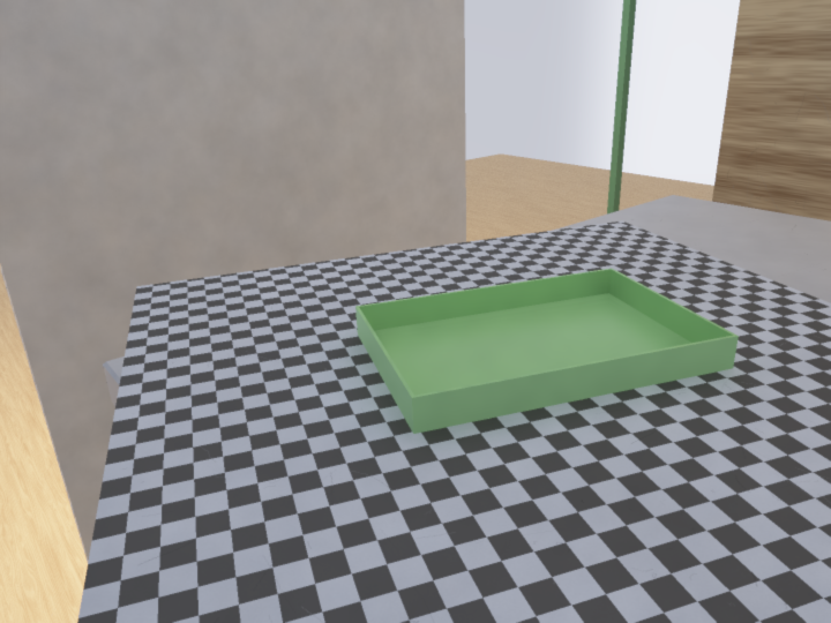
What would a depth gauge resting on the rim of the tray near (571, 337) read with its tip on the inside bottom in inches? 0.7 in.
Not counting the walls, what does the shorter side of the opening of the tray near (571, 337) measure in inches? 4.5 in.
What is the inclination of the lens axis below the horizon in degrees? 23°.
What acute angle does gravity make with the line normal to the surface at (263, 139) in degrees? 90°.
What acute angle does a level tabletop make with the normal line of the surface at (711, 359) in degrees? 0°.
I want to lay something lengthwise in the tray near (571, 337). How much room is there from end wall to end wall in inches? 6.9 in.
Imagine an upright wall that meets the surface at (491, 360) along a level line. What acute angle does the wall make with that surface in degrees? 90°.
